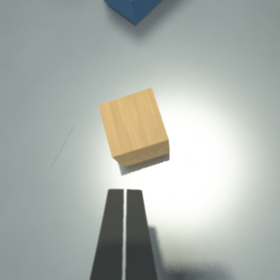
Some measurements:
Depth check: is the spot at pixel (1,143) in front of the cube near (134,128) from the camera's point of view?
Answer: No
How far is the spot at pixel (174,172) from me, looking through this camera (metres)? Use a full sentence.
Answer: The range from the camera to the spot at pixel (174,172) is 0.191 metres.
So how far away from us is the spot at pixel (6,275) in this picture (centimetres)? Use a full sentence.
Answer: The distance between the lens and the spot at pixel (6,275) is 18.6 centimetres.
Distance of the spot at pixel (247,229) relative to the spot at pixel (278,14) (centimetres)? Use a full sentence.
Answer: The spot at pixel (278,14) and the spot at pixel (247,229) are 17.5 centimetres apart.
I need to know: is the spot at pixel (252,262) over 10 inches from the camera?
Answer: No
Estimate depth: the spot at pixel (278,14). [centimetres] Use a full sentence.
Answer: Measured from the camera, the spot at pixel (278,14) is 21.5 centimetres away.
